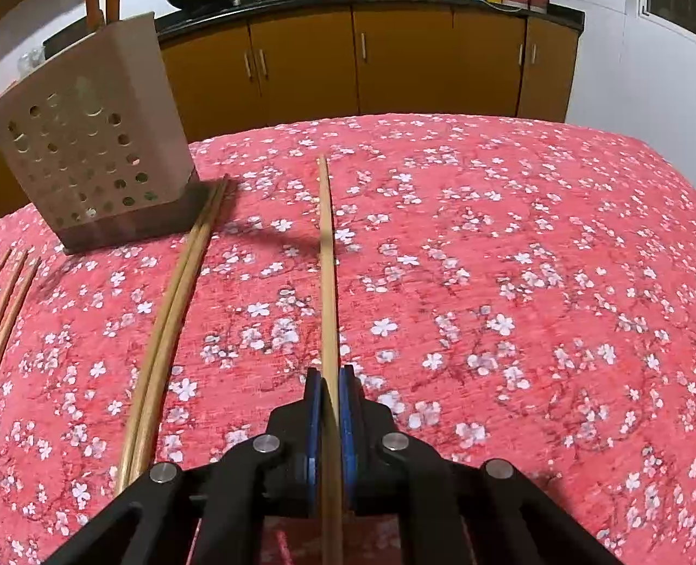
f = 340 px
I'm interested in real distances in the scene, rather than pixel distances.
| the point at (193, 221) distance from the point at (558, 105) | 186.6 cm |
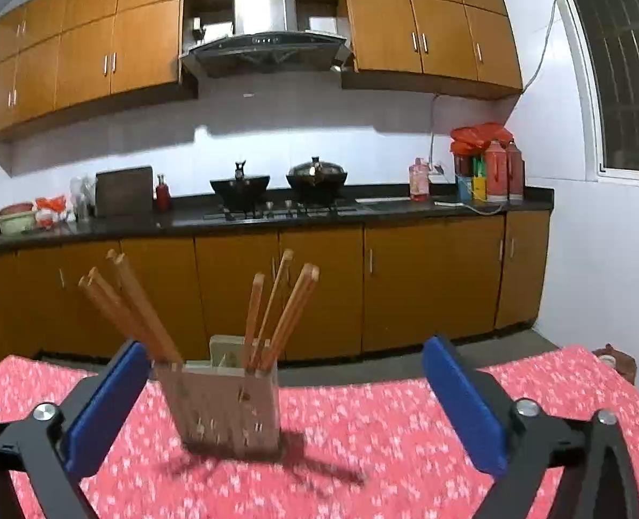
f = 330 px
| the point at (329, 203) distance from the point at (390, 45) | 92.7 cm |
